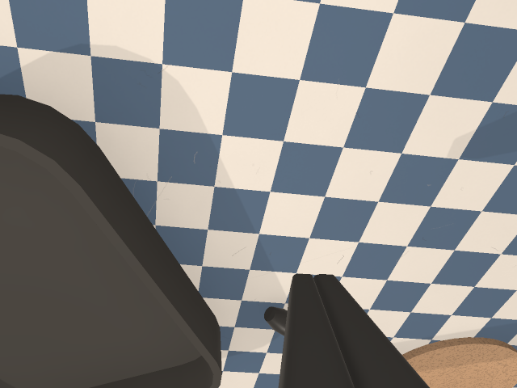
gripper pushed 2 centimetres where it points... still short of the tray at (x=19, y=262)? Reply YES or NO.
YES
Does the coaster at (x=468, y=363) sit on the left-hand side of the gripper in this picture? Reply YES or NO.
NO
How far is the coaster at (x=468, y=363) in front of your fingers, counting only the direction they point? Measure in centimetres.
3.9 centimetres
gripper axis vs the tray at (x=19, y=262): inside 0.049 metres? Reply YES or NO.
NO
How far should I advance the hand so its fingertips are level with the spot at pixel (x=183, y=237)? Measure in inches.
1.6 inches
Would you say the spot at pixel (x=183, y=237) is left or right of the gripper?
left
